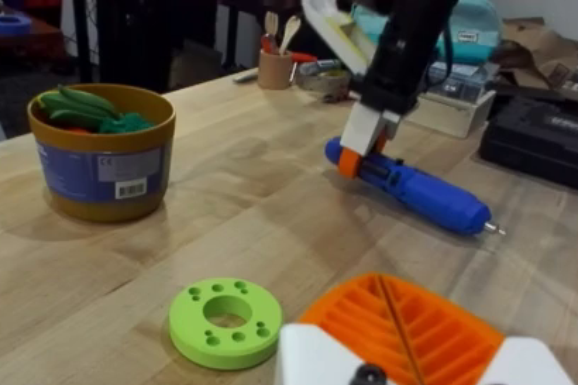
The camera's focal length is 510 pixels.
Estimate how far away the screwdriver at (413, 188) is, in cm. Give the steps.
Physical span ~ 17.0 cm
Endpoints: (361, 162), (504, 233)
Span in the image = sqrt((504 - 361)**2 + (233 - 162)**2) = 160 px
Distance = focal length * physical span / span in the image = 510 * 17.0 / 160 = 54.2 cm
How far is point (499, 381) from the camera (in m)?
0.093
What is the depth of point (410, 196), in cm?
53.6
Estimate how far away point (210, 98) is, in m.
0.787
